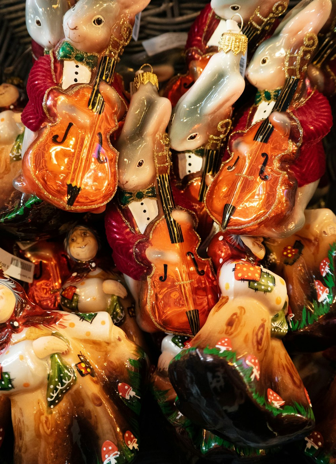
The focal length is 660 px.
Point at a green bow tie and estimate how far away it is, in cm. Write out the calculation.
Location: (76, 55)
Opposite edges: (58, 48), (96, 63)
Apparent size = √((96 − 58)² + (63 − 48)²) = 41 px
True size ≈ 2.1 cm
Distance = focal length × true size ÷ apparent size = 660 × 2.1 ÷ 41 = 33.8 cm
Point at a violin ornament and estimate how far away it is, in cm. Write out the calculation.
Location: (162, 227)
Opposite edges: (138, 74), (175, 333)
Apparent size = √((175 − 138)² + (333 − 74)²) = 262 px
True size ≈ 13.7 cm
Distance = focal length × true size ÷ apparent size = 660 × 13.7 ÷ 262 = 34.5 cm
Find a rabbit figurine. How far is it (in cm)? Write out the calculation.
Location: (206, 121)
Opposite edges: (202, 236), (232, 19)
Apparent size = √((232 − 202)² + (236 − 19)²) = 219 px
True size ≈ 11.5 cm
Distance = focal length × true size ÷ apparent size = 660 × 11.5 ÷ 219 = 34.7 cm
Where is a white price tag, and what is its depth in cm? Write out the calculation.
Location: (165, 42)
Opposite edges: (143, 47), (187, 36)
Apparent size = √((187 − 143)² + (47 − 36)²) = 45 px
True size ≈ 2.8 cm
Distance = focal length × true size ÷ apparent size = 660 × 2.8 ÷ 45 = 41.1 cm
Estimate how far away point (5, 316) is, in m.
0.326
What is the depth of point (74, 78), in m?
0.344
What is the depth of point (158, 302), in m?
0.343
